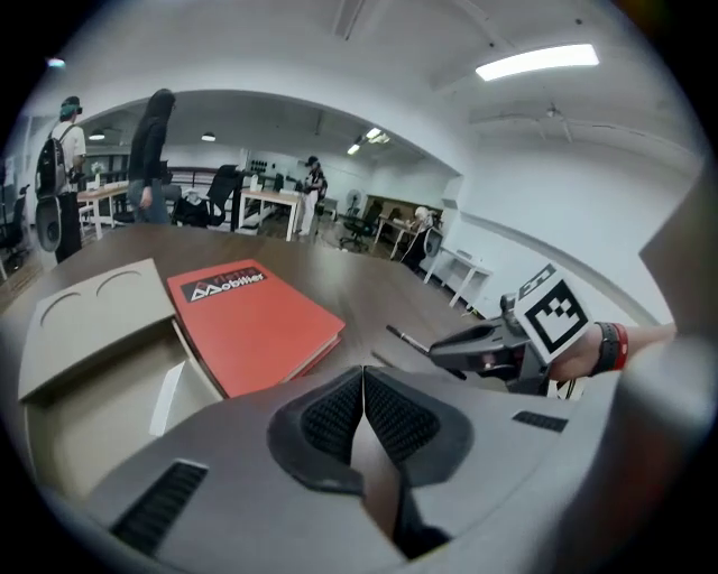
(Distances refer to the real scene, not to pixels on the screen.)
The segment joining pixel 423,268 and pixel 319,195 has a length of eight feet.
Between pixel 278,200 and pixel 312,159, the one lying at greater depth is pixel 312,159.
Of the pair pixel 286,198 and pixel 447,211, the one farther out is pixel 447,211.
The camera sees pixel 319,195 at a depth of ten feet.
